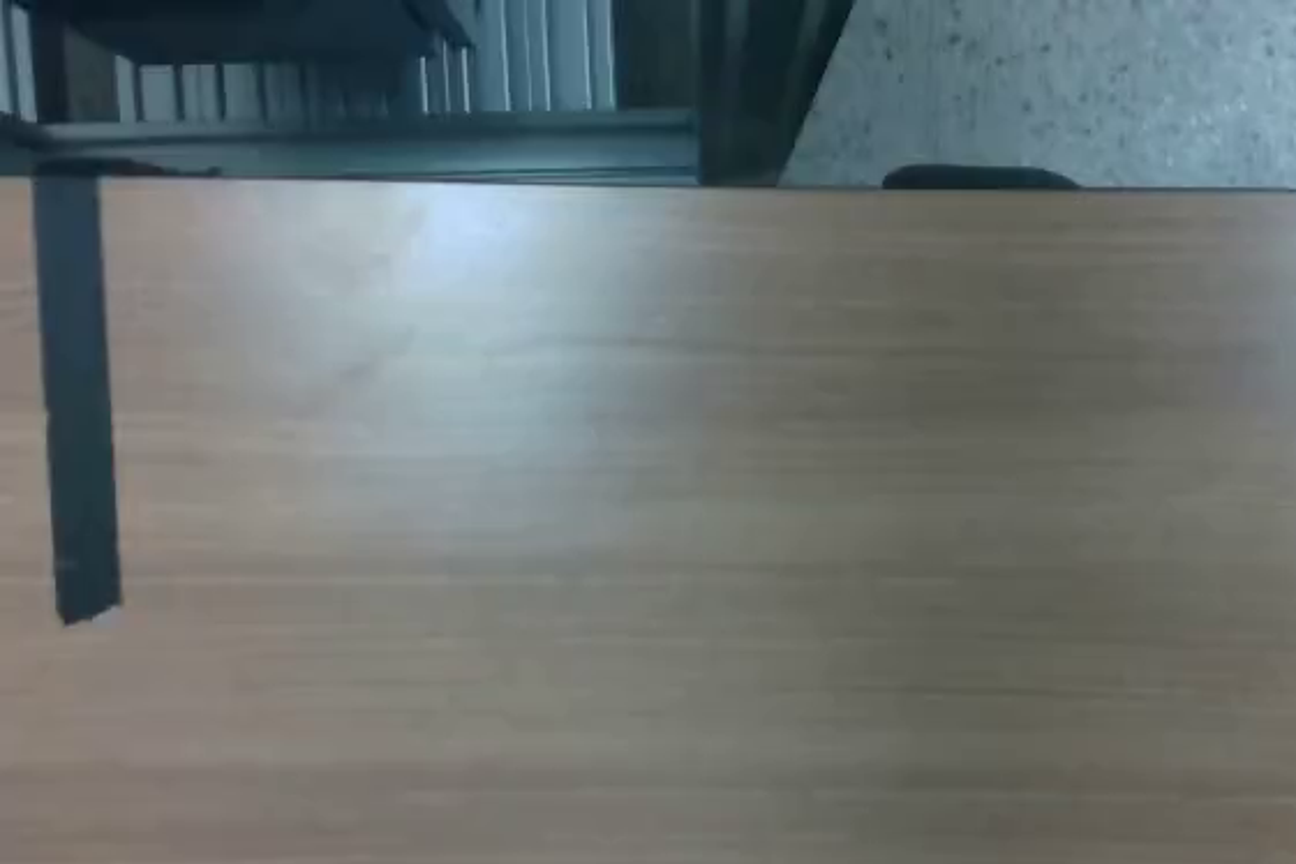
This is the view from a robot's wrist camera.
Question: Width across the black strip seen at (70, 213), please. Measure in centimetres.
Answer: 2.2 cm

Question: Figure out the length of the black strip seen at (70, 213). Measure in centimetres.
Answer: 15.4 cm

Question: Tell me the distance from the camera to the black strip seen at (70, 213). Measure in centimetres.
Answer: 49.5 cm

